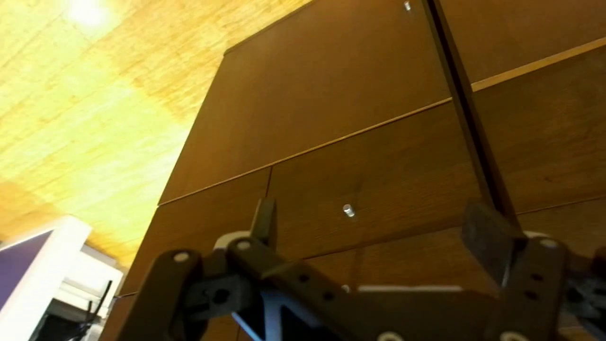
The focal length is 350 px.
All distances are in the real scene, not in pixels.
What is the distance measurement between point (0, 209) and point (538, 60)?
3.19 metres

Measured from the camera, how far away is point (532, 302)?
0.08 metres

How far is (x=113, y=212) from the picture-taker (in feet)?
7.73

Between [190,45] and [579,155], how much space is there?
4.262ft

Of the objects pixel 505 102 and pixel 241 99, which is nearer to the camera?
pixel 505 102

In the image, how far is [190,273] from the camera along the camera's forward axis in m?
0.10

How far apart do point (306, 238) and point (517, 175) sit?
0.29m

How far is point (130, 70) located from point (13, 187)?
58.26 inches

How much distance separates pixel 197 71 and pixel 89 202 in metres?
1.44

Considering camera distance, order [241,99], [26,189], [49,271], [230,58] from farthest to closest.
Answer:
[49,271] > [26,189] > [230,58] > [241,99]

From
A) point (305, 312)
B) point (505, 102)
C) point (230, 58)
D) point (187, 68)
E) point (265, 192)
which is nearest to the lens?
point (305, 312)

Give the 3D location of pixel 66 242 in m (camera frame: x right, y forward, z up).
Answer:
(-1.729, 2.522, -0.505)

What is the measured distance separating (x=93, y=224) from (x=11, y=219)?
0.64m

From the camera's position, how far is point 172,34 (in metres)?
1.31

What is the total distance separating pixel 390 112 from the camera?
59.9 cm

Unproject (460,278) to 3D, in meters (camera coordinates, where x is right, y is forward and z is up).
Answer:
(0.165, 0.371, -0.113)

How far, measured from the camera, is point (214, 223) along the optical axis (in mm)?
678

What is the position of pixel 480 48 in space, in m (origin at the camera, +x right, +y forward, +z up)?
(0.281, 0.560, 0.200)

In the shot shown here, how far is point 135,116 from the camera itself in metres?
1.65

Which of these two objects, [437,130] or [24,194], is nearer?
[437,130]

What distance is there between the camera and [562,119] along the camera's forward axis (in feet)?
1.37

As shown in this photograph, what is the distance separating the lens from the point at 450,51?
2.010 feet
